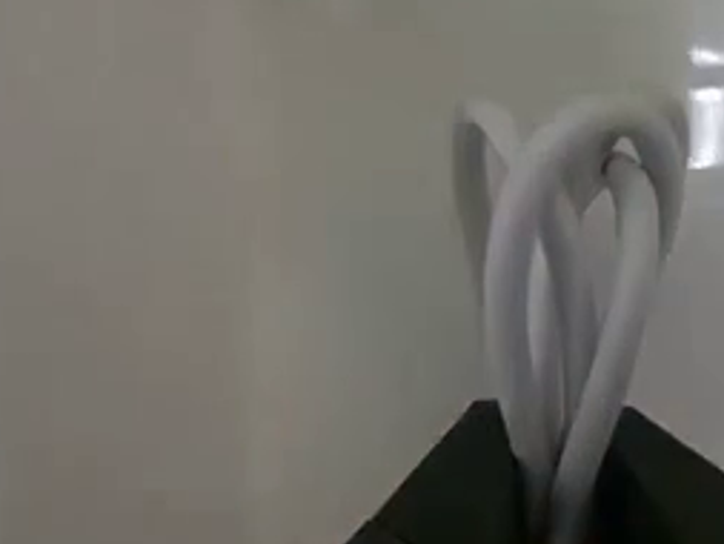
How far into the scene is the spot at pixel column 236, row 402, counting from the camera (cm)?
13.2 centimeters
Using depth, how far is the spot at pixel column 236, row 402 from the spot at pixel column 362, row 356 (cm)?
2.0 centimeters
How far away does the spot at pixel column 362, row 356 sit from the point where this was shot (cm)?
12.4 centimeters
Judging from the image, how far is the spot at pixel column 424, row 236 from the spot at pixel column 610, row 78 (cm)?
3.1 centimeters
